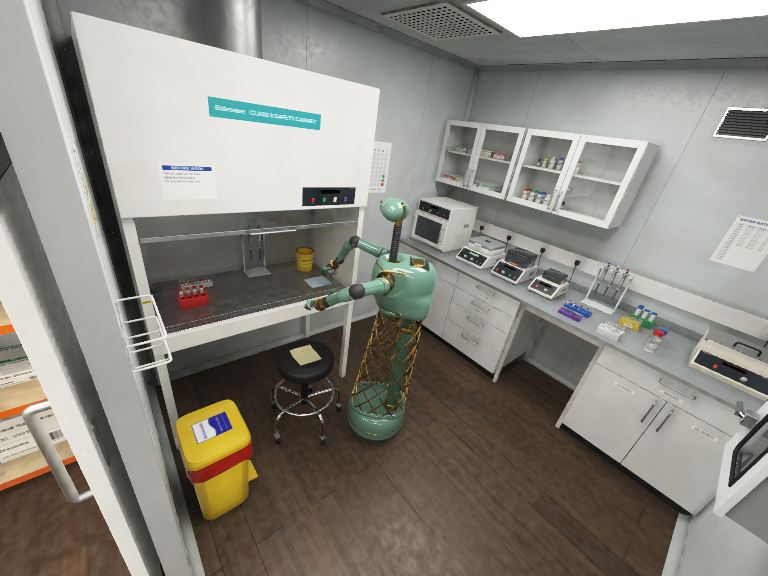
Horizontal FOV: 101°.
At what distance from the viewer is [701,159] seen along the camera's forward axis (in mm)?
2006

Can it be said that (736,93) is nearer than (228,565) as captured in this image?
No

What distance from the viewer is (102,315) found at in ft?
2.16

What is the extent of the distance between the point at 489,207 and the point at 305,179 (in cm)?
215.3

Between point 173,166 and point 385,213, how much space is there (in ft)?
2.96

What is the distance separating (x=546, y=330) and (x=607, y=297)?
0.61 metres

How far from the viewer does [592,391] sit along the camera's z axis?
2153 mm

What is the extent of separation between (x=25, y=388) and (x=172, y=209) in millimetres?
1190

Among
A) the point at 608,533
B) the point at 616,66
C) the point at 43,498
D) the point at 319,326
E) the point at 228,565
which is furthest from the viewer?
the point at 319,326

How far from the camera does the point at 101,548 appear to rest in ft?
4.71

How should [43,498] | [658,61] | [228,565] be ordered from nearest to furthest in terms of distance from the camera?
[228,565]
[43,498]
[658,61]

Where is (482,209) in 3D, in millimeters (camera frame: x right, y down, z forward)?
(1014, -808, 3243)

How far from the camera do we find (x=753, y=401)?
65.89 inches

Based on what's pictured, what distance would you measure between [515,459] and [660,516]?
2.829ft

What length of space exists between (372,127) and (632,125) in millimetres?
1900

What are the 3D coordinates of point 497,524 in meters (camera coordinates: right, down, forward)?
(0.635, 1.324, 1.763)

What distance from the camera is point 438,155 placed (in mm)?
3151

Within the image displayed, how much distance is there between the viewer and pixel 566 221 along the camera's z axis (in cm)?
266.9

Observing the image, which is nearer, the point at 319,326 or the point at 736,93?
the point at 736,93

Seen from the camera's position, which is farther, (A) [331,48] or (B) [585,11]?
(A) [331,48]

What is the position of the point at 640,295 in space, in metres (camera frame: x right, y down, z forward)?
(1.942, 0.057, 2.384)

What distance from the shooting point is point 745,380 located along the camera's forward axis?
173.1cm

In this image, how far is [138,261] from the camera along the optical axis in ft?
4.37
